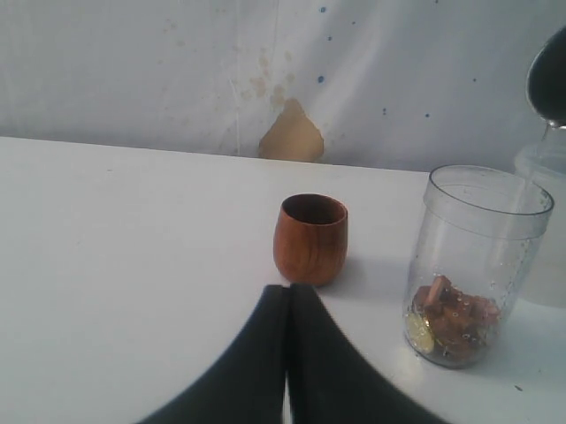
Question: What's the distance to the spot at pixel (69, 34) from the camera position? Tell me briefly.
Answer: Maybe 28 inches.

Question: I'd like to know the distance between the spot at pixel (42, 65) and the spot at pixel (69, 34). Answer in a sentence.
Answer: I get 3 inches.

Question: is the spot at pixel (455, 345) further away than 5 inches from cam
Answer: Yes

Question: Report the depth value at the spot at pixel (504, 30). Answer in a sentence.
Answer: I'd estimate 26 inches.

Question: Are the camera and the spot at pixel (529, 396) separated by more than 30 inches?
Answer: No

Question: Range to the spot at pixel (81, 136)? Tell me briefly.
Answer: Estimated at 31 inches.

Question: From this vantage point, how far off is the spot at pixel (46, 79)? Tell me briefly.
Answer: 29 inches.

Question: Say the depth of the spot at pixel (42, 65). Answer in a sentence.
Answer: It's about 29 inches away.

